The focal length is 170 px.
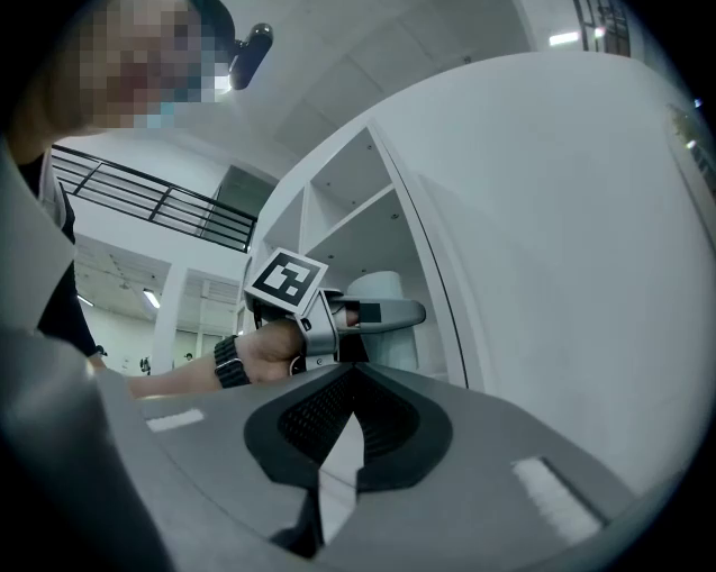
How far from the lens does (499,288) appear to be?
0.971 ft

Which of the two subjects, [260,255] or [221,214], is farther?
[221,214]

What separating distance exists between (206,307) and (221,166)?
109.88 inches

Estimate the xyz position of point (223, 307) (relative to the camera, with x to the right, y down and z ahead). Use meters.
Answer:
(-2.613, 0.425, 2.780)

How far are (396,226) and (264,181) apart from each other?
417.5 cm

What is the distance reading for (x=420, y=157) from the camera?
0.504m

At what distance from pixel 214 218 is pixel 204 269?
1.103 m

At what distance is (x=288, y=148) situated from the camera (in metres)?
3.070

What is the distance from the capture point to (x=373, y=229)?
33.4cm

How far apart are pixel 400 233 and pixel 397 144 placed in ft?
1.870

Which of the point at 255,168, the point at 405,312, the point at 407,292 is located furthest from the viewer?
the point at 255,168

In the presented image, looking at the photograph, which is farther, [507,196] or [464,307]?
[507,196]

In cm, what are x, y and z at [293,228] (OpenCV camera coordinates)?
(-28.8, -25.7, 71.4)

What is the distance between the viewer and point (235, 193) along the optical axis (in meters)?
3.066

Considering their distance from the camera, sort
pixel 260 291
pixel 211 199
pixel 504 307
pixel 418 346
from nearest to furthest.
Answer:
pixel 260 291, pixel 504 307, pixel 418 346, pixel 211 199

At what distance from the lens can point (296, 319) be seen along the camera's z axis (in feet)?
0.460

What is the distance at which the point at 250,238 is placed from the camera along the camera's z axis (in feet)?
8.145

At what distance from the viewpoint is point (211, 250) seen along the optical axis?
1.873 m

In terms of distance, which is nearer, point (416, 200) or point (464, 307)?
point (464, 307)

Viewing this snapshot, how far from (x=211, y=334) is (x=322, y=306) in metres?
3.773

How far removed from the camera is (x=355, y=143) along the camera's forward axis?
1.305ft

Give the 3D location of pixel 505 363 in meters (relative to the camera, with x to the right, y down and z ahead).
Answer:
(0.288, 0.153, 0.255)

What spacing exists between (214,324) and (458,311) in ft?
12.563
